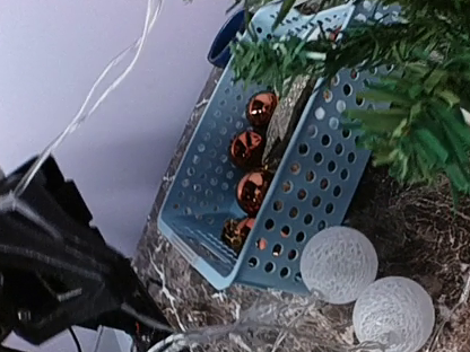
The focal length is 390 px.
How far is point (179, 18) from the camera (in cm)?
74.9
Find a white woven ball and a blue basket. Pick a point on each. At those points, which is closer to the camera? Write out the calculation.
White woven ball: at (339, 261), depth ≈ 23.5 cm
Blue basket: at (319, 174), depth ≈ 28.8 cm
Comparison: 23.5 < 28.8
Closer to the camera: white woven ball
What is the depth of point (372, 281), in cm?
24.0
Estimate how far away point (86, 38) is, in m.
0.66
